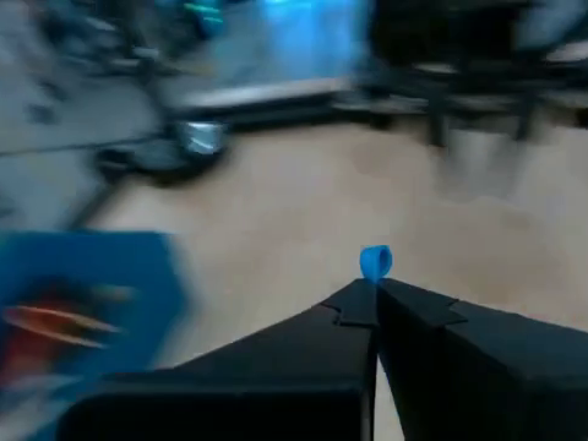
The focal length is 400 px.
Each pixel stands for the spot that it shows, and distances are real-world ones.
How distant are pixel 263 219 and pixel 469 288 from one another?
216mm

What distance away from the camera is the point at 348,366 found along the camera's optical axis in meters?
0.045

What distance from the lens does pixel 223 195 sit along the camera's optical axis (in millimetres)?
477

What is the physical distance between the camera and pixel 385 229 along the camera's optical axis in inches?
13.97

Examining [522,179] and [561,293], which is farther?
[522,179]

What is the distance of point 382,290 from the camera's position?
90 millimetres

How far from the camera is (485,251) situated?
0.303 m

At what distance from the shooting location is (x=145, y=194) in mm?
530

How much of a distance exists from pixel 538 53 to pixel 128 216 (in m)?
0.448

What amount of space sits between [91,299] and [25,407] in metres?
0.090

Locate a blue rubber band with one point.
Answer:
(376, 260)

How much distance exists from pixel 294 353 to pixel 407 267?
0.914 feet

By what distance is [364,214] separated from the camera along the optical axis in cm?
38.0

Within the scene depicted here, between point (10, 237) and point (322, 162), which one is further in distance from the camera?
point (322, 162)

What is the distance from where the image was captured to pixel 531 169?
0.365m

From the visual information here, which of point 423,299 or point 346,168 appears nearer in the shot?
point 423,299

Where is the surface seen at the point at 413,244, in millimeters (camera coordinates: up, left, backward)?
(-21, -103, -331)

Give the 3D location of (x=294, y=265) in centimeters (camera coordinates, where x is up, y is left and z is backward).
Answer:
(-4.0, -0.2, -35.2)
